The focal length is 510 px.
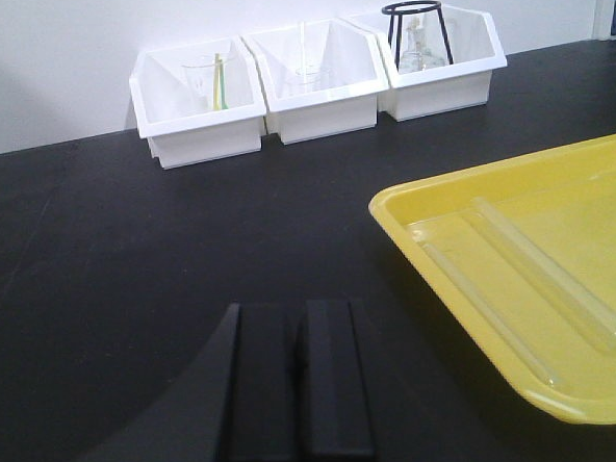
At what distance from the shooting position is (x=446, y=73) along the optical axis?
650mm

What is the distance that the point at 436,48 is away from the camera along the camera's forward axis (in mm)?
740

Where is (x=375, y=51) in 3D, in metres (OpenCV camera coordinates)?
(0.085, -0.228, 0.648)

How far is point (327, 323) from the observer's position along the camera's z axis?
0.111 metres

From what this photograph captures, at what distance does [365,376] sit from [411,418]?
1.3 cm

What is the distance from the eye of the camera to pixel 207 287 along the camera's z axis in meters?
0.419

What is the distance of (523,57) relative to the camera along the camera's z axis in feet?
2.867

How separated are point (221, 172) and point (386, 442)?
560 mm

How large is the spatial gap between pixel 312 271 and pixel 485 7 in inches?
26.14

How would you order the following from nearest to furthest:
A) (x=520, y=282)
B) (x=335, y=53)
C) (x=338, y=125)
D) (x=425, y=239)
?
(x=520, y=282) → (x=425, y=239) → (x=338, y=125) → (x=335, y=53)

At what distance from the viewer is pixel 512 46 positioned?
901 millimetres

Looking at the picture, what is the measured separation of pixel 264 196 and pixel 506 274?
0.855 ft

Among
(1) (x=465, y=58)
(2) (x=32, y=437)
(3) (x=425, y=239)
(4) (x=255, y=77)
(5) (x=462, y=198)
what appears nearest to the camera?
(2) (x=32, y=437)

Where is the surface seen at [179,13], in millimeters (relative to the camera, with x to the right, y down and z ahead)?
(-190, -324, 749)

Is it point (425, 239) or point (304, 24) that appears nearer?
point (425, 239)

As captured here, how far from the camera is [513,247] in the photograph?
0.414 m

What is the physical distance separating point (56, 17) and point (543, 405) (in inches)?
29.96

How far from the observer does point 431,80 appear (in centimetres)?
64.7

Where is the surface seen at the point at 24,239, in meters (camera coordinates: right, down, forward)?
(-0.293, 0.009, 0.528)

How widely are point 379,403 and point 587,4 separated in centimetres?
102.5

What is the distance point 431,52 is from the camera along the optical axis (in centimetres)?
74.0

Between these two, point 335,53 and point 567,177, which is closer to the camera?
point 567,177

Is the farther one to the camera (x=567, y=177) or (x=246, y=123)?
(x=246, y=123)
